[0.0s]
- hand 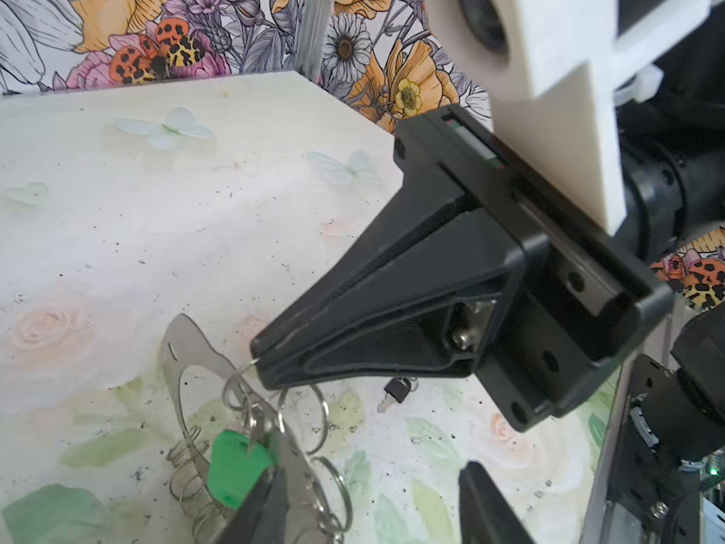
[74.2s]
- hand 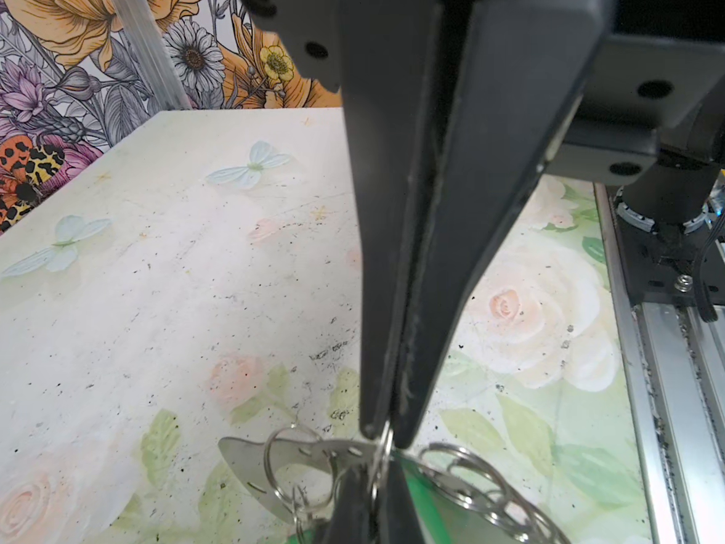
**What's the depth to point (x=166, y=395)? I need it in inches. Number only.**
13.5

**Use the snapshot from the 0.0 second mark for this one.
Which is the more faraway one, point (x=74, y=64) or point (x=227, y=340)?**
point (x=74, y=64)

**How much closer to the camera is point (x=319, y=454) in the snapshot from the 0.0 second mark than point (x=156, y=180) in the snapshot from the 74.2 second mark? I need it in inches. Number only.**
11.6

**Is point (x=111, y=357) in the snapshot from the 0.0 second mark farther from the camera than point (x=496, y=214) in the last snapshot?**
yep

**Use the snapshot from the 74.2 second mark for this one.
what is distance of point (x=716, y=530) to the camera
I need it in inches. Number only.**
8.8

